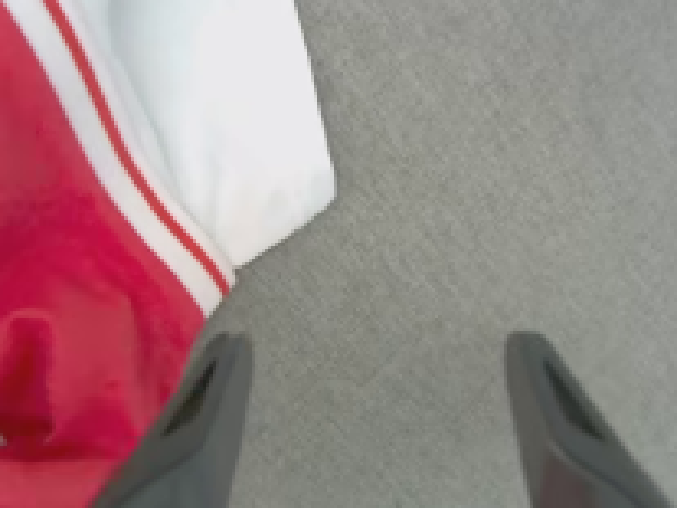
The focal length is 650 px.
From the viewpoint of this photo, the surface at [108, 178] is 18.8 cm away.
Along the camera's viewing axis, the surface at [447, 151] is 24.1 cm out.
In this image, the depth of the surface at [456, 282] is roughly 24.2 cm.
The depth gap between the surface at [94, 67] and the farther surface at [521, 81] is 6.3 cm.
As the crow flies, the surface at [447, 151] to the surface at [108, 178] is 12.0 cm.
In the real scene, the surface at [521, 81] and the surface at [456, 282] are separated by 8.2 cm, point to point.
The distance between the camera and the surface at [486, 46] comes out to 24.7 cm.
